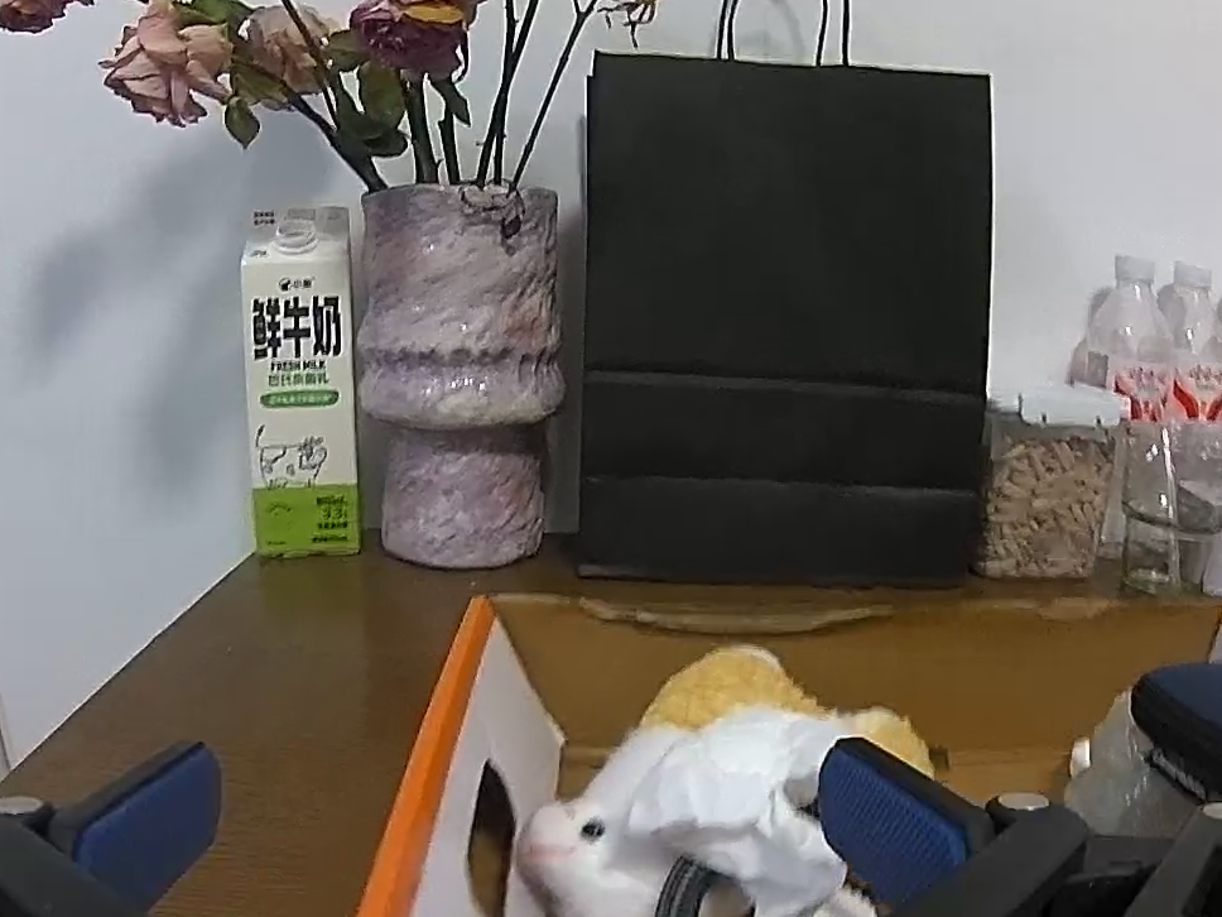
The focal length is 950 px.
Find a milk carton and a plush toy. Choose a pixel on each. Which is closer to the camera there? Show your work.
Milk carton: pixel (293, 259), depth ~ 58.3 cm
Plush toy: pixel (595, 874), depth ~ 23.5 cm
Depths: 23.5 < 58.3
Closer: plush toy
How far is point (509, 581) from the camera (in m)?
0.586
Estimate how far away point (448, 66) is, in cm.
47.4
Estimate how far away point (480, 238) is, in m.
0.542
